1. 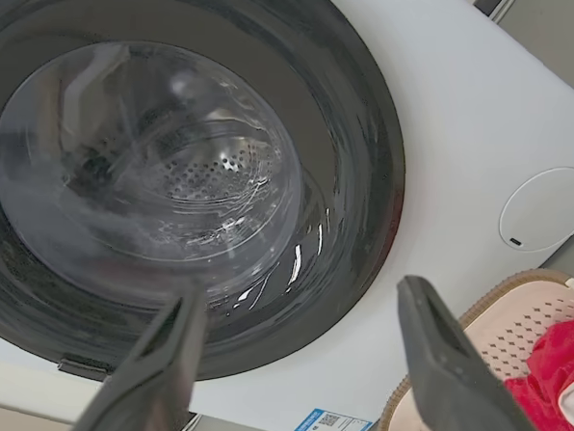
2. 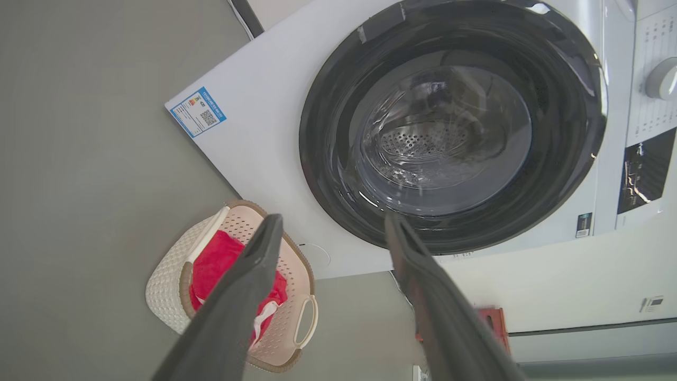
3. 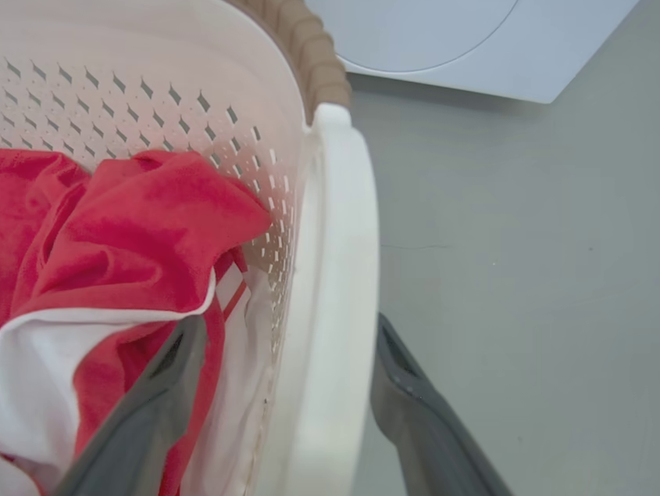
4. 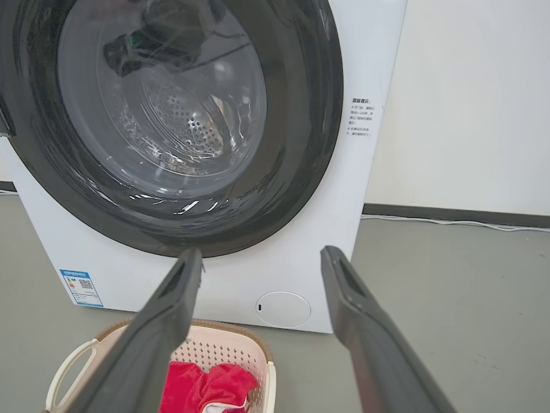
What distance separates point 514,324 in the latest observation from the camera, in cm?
Point 514,324 in the latest observation sits about 66.5 cm away.
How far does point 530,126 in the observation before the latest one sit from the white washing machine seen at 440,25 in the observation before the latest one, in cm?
~8.4 cm
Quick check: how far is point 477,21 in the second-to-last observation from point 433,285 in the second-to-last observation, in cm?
Roughly 14.5 cm.
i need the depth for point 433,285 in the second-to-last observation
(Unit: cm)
I'd say 22.2 cm.
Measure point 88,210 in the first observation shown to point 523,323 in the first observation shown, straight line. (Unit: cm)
It's about 47.8 cm.
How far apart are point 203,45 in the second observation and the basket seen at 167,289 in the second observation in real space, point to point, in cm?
Roughly 65.3 cm in a straight line.
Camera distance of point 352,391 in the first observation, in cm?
I'd say 67.8 cm.
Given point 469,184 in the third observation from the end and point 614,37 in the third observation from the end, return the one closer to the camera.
It looks like point 614,37 in the third observation from the end is nearer.
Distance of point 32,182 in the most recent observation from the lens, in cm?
49.5 cm.
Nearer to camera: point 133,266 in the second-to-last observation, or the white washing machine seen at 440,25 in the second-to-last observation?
Point 133,266 in the second-to-last observation is in front.
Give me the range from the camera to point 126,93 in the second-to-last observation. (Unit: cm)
Somewhere near 15.8 cm.
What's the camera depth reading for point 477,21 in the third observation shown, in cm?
Depth: 23.2 cm.
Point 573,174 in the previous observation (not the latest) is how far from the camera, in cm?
The depth is 25.0 cm.
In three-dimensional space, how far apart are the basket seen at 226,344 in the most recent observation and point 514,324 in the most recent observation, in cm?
It's about 64.5 cm.
